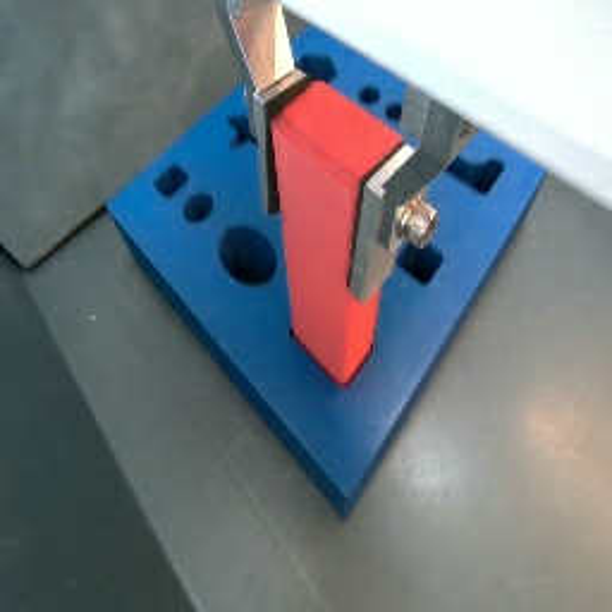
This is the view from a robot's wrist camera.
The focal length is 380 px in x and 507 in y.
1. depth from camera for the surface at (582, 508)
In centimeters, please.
~21.0 cm
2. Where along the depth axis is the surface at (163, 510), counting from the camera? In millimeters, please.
~228 mm
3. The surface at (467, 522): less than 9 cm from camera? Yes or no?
No
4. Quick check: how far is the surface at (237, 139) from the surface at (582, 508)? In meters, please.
~0.297 m
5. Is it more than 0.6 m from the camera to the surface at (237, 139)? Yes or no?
No
